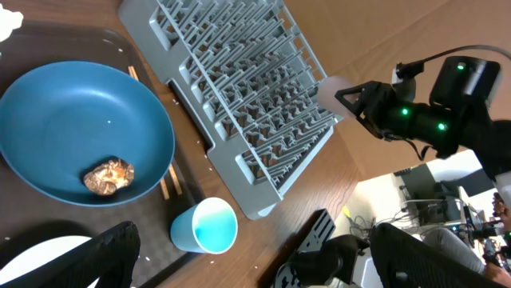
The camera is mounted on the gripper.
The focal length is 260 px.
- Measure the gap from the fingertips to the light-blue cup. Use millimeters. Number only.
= 340
